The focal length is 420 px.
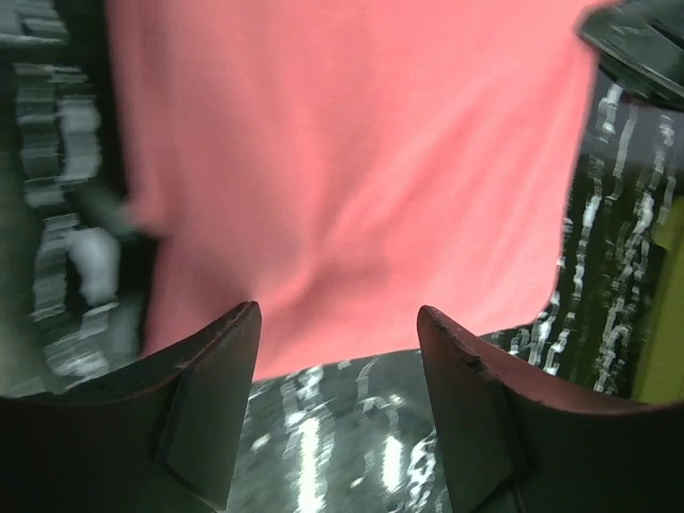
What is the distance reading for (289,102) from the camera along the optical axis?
5.73 inches

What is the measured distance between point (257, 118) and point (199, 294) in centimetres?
6.8

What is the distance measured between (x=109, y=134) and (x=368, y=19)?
0.329 feet

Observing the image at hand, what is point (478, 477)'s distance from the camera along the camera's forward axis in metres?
0.09

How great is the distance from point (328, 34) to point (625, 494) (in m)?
0.15

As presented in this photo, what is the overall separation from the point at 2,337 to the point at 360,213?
13.4 centimetres

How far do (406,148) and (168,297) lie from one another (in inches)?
4.46

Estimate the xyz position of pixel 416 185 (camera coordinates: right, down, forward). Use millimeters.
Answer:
(33, -34, 187)

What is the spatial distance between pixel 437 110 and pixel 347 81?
48 millimetres

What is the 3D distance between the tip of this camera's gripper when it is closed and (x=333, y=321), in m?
0.03

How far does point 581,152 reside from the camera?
12.67 inches

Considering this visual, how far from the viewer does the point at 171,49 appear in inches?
4.94

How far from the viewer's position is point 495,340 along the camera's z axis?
0.32 m

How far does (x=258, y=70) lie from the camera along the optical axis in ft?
0.45

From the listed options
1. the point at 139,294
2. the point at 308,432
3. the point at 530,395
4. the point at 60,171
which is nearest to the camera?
the point at 530,395

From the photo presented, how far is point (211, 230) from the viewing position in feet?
0.49

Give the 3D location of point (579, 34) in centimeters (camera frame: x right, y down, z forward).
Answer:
(13.7, -13.1, 23.9)

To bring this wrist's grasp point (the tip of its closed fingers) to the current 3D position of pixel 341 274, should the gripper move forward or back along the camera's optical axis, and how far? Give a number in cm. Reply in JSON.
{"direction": "forward", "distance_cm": 2.9}

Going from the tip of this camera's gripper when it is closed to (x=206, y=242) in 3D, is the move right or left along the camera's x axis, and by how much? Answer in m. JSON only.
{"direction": "left", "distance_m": 0.047}

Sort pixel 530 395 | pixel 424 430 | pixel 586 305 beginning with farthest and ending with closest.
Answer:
pixel 586 305 → pixel 424 430 → pixel 530 395

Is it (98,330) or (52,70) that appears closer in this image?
(52,70)

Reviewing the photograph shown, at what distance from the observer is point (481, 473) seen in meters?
0.08

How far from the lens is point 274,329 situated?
16.8cm

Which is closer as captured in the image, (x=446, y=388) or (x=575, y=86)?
(x=446, y=388)

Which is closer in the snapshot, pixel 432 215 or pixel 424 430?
pixel 432 215

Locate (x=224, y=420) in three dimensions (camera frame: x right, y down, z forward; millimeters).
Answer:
(-31, 42, 108)

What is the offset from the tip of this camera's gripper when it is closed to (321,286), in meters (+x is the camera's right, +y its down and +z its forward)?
(-0.007, -0.008, 0.026)
